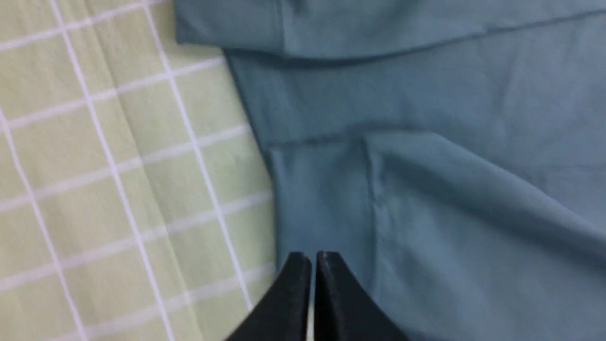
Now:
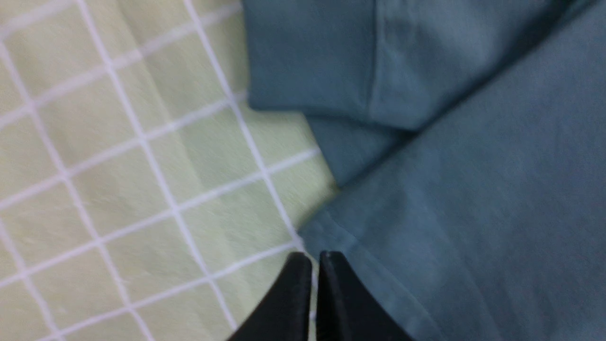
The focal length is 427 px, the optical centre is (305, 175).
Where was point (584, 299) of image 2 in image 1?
out of view
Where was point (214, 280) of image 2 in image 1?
out of view
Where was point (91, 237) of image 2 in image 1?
out of view
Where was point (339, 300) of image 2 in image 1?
on the gripper
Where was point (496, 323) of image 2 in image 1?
out of view
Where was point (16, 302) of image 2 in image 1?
out of view
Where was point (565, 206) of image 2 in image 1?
out of view
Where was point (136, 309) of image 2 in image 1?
out of view
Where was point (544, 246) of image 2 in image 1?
out of view
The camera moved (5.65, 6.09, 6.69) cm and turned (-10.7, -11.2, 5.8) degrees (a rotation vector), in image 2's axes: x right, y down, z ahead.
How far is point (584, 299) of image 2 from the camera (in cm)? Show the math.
Match in image 1: out of view, so can't triangulate
Depth ≈ 18.8 cm
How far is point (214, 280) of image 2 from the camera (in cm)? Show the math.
Match in image 1: out of view, so can't triangulate
Depth ≈ 20.4 cm
